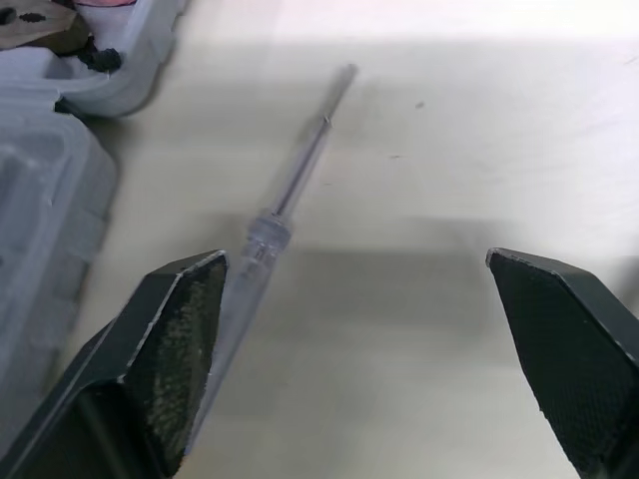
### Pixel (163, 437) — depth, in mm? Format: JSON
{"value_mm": 63}

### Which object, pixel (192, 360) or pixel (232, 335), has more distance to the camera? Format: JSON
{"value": "pixel (232, 335)"}

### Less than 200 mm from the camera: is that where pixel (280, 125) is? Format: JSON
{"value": true}

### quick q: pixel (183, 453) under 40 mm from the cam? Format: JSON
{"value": false}

